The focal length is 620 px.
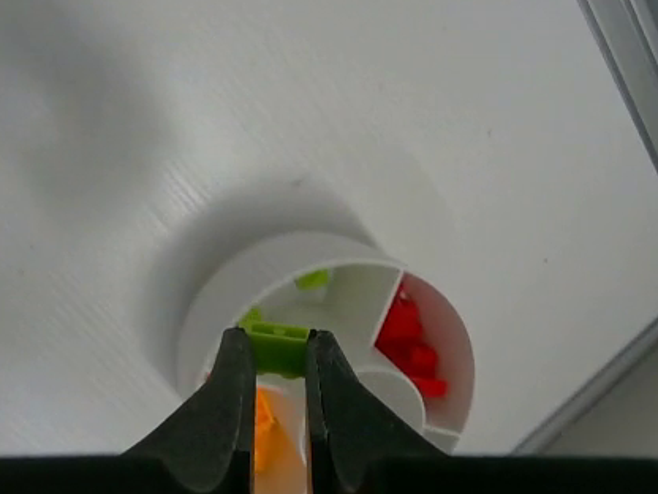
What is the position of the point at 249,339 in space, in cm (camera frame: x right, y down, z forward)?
(-1.7, 2.0, 13.4)

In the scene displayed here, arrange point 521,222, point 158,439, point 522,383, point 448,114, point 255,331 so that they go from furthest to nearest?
point 522,383
point 521,222
point 448,114
point 255,331
point 158,439

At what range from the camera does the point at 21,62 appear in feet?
0.99

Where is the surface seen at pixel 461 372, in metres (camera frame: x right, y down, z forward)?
(0.070, 0.067, 0.336)

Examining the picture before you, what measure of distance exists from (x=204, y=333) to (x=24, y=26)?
0.17m

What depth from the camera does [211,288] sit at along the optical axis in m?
0.33

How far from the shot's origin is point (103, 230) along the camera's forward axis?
333 millimetres

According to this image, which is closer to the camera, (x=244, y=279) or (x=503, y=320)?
(x=244, y=279)

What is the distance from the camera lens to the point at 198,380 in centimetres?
29.4

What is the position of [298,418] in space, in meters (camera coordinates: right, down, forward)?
(-0.015, 0.081, 0.291)

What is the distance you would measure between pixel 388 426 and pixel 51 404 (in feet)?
1.03

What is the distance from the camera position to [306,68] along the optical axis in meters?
0.35

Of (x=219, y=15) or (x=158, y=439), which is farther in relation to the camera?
(x=219, y=15)

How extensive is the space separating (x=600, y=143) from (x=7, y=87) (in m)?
0.37

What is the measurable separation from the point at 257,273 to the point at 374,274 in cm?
5.8

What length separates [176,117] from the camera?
1.092ft

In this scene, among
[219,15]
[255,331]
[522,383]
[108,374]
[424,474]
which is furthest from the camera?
[522,383]

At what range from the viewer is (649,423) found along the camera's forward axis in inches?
19.90

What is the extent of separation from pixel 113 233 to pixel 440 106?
0.21m

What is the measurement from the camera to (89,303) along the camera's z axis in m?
0.34

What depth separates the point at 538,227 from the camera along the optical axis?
433 mm
